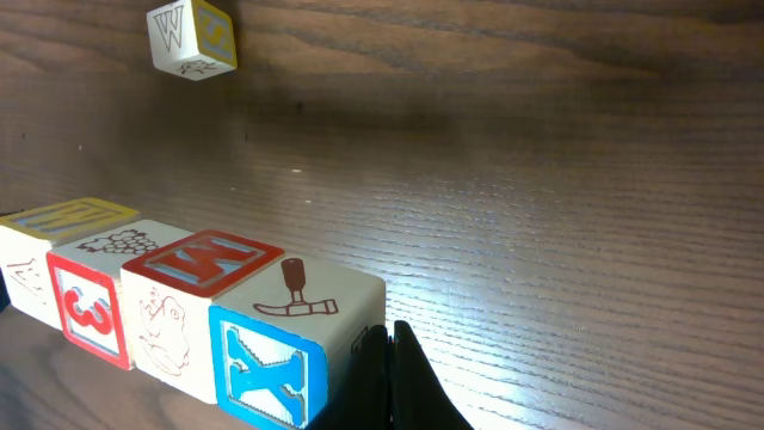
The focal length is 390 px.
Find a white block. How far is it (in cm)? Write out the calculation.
Position in the image: (189, 25)
Endpoints: (150, 45), (233, 33)
Size in the image = sqrt((233 - 150)**2 + (45 - 33)**2) = 84 px
Actual size ~ 4.2 cm
Depth = focal length * actual size / size in the image = 390 * 4.2 / 84 = 19.5 cm
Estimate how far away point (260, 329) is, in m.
0.079
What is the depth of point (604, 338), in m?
0.167
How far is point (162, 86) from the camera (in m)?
0.236
